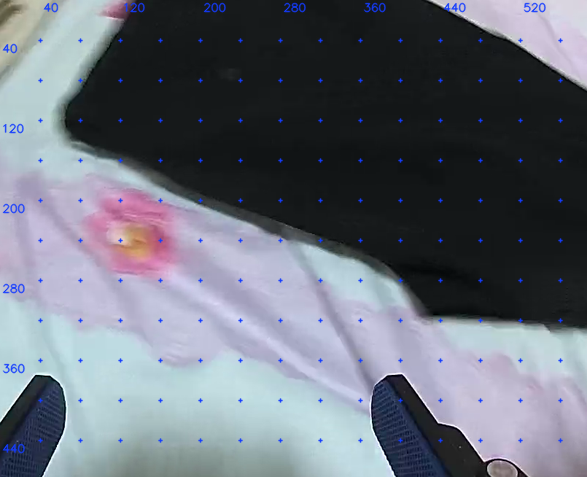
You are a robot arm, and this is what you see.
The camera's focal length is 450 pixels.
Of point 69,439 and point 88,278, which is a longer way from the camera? point 88,278
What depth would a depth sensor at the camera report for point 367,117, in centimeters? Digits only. 32.3
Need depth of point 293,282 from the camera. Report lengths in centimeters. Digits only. 30.1
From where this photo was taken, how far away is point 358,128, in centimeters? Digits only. 31.9
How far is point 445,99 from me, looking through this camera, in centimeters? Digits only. 33.9
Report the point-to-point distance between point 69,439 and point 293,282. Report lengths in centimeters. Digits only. 18.0
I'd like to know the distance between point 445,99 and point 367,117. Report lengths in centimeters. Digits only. 7.4
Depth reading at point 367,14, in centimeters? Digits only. 36.6
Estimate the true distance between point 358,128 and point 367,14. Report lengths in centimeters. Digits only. 13.1
